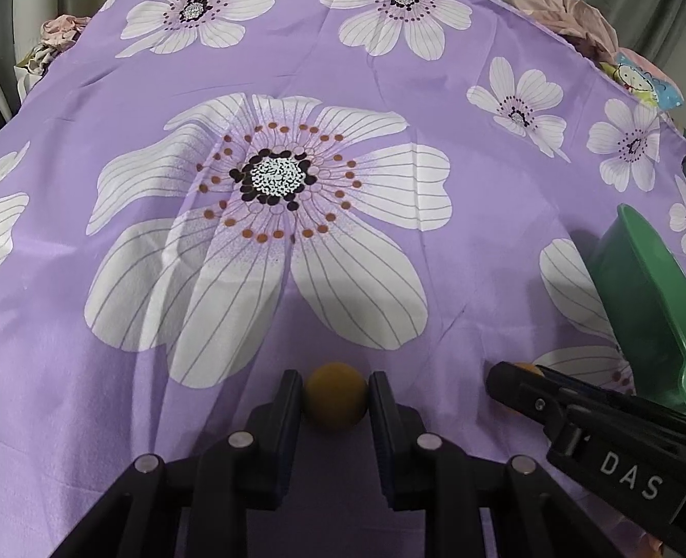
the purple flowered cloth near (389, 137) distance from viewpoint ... 21.2 cm
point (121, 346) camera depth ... 9.3 cm
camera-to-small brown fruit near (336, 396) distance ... 10.4 cm
